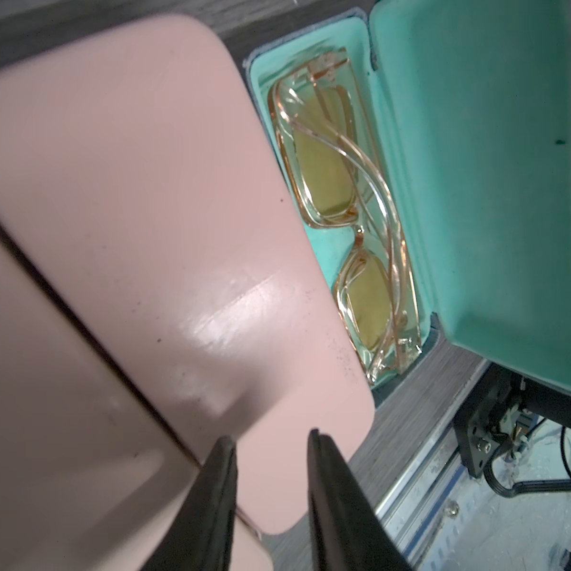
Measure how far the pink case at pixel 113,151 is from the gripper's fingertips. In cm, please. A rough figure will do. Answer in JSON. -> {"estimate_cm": 9}
